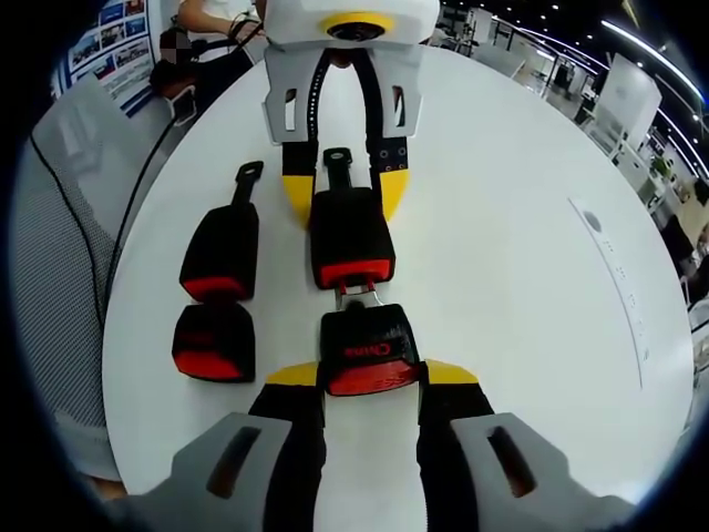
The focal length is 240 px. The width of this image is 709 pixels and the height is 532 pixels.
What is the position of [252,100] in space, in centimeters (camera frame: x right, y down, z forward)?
(-22.9, -33.9, 35.9)

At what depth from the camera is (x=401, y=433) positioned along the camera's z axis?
0.11 m

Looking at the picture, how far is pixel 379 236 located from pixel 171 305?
17.3 centimetres

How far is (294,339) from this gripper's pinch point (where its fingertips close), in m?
0.05

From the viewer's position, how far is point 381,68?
0.10m

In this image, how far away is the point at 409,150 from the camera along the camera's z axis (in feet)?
0.83

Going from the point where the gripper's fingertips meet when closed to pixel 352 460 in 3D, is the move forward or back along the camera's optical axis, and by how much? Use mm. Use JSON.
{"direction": "back", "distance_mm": 25}

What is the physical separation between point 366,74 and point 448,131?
229 millimetres

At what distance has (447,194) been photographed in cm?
21.6

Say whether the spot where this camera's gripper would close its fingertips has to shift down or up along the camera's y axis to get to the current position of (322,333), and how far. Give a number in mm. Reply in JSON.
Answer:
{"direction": "up", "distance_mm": 23}

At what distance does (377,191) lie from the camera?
0.16m

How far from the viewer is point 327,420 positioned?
114mm

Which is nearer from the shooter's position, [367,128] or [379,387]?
[379,387]

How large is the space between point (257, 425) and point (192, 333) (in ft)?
0.28

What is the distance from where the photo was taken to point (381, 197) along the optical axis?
0.532 ft

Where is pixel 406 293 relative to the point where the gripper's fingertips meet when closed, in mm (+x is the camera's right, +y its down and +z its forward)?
(26, -42, 34)

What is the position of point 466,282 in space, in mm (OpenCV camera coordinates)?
(79, 14, 166)

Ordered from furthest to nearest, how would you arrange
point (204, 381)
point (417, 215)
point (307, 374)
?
point (417, 215)
point (204, 381)
point (307, 374)

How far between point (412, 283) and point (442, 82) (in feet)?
1.87

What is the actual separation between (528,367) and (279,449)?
0.17m

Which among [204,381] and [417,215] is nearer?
[204,381]

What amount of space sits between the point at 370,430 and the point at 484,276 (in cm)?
13.9

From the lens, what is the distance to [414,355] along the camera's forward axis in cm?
11.7

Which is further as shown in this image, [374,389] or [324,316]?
[324,316]

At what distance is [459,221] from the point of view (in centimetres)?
19.8

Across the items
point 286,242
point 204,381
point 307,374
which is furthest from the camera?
point 286,242

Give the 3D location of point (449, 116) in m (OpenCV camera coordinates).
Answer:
(0.143, -0.244, 0.317)
